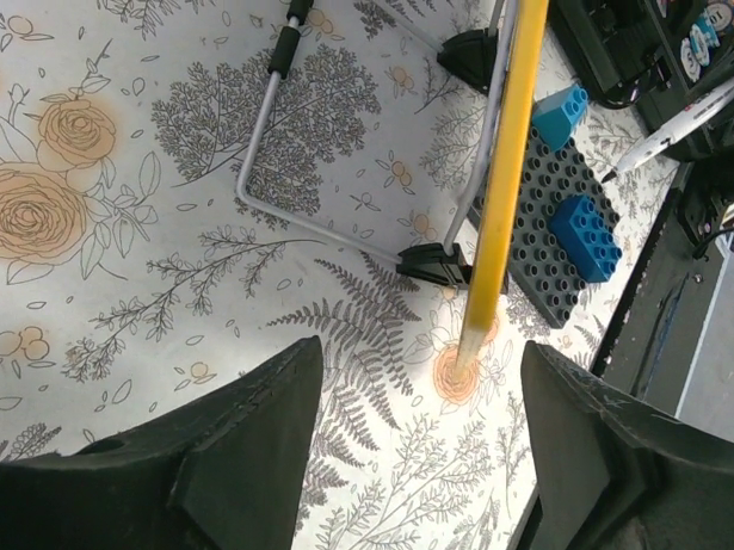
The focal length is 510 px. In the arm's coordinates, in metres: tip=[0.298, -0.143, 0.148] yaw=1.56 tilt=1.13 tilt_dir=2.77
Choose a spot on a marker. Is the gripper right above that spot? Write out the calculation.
Marker: pixel (703, 110)
Going straight down, the gripper lands at: (261, 358)
Offset right in the picture ≈ 0.132 m
Offset up in the picture ≈ 0.107 m
Picture right, in the arm's axes = (cos(yaw), sin(yaw)) = (cos(1.56), sin(1.56)) = (0.011, 1.000)
Picture up, in the arm's axes = (-sin(yaw), cos(yaw)) = (-1.000, 0.011)
Move = offset right · picture right + offset up · picture up = 0.132 · (0.011, 1.000) + 0.107 · (-1.000, 0.011) = (-0.106, 0.133) m
New position = tip + move = (0.298, -0.143) + (-0.106, 0.133) = (0.192, -0.010) m
Length of the move = √((-0.106)² + 0.133²) = 0.170 m
Lined up (within 0.02 m)? 0.170 ≥ 0.02, so no
